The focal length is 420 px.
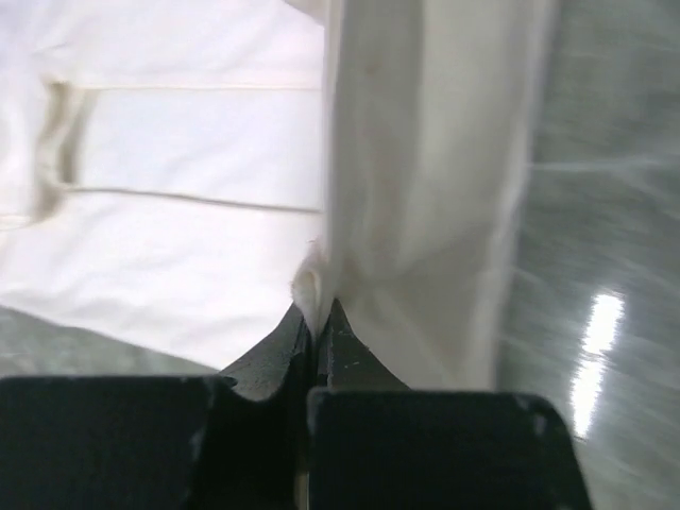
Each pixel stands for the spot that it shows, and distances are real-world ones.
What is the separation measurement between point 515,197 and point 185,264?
0.634 ft

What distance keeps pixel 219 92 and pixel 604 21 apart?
190 mm

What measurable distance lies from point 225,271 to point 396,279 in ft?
0.346

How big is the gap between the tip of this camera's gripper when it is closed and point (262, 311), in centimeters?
9.9

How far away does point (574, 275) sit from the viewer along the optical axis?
175 mm

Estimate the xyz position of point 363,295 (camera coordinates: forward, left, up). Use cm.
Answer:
(20.4, -1.2, -1.9)

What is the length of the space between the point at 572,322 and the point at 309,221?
13.3 centimetres

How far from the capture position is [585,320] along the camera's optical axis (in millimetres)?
175

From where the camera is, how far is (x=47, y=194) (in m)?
0.309

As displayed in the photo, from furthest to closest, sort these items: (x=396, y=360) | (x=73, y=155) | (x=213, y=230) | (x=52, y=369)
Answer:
(x=52, y=369) → (x=73, y=155) → (x=213, y=230) → (x=396, y=360)

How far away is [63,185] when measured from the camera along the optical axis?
0.988ft

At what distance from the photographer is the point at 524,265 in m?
0.183

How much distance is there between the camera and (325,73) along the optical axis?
0.211 metres

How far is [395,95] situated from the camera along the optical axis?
19.7cm

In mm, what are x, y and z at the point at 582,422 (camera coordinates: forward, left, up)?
(179, -106, -72)

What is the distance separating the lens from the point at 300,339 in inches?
4.02

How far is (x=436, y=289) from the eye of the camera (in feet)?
0.656

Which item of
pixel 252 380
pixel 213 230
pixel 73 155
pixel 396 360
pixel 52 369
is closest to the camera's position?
pixel 252 380

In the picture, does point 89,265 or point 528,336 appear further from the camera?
point 89,265

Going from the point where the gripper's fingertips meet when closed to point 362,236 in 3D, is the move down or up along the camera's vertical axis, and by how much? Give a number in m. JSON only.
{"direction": "up", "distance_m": 0.028}

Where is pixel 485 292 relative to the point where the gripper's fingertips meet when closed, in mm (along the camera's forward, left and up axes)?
(42, -73, 2)

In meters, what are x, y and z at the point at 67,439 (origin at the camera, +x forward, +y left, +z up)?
(0.031, 0.020, -0.014)

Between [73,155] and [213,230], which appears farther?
[73,155]

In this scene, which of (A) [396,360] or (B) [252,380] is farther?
(A) [396,360]

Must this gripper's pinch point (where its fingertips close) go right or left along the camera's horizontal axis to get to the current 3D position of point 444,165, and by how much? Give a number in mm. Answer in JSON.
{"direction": "right", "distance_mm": 55}

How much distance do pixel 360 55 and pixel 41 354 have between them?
33.0 cm

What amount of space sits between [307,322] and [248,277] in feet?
0.440
